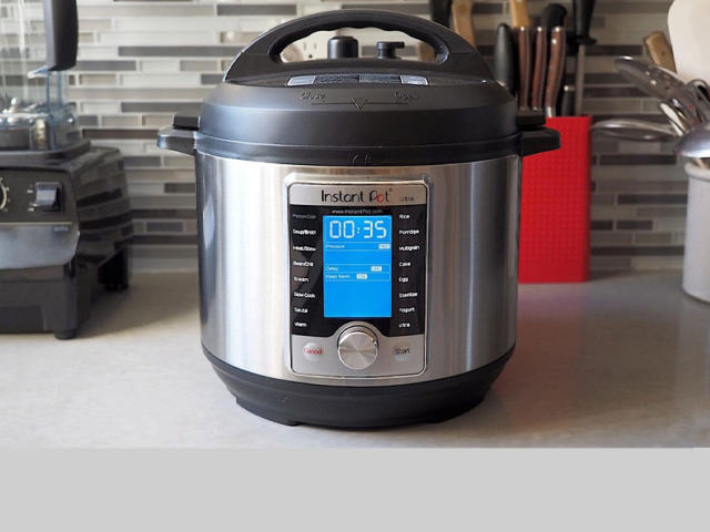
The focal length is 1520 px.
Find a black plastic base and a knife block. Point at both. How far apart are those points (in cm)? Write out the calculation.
Black plastic base: pixel (358, 398), depth ≈ 118.7 cm
Knife block: pixel (558, 207), depth ≈ 165.4 cm
Offset in the image plane ≈ 27.5 cm
Depth offset = 165.4 - 118.7 = 46.7 cm
Distance = sqrt(offset in the image plane^2 + depth offset^2) = sqrt(27.5^2 + 46.7^2) = 54.2 cm
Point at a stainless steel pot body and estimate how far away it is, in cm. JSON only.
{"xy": [448, 263], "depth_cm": 118.0}
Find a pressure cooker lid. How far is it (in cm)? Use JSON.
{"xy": [359, 101], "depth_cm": 113.6}
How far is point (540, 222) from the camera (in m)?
1.66
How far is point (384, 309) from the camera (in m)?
1.17
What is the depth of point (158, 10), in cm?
168.1
